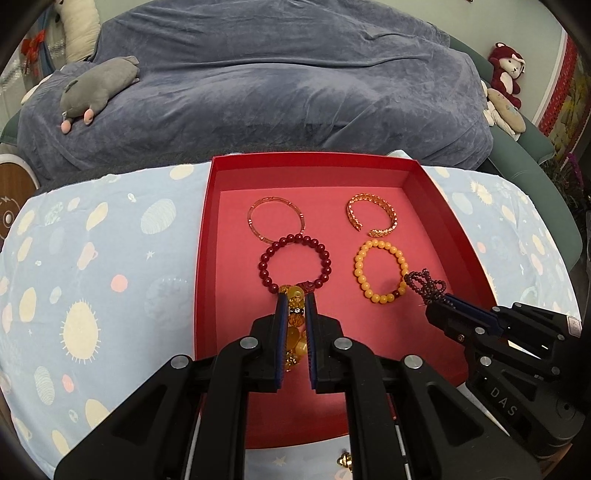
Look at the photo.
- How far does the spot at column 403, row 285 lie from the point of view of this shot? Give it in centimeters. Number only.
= 19.4
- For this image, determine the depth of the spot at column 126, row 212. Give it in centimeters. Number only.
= 21.5
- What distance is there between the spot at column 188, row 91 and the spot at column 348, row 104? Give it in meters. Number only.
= 0.530
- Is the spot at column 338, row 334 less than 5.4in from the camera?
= Yes.
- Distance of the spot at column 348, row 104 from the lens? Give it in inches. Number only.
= 25.0
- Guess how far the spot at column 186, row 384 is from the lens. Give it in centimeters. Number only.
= 5.7
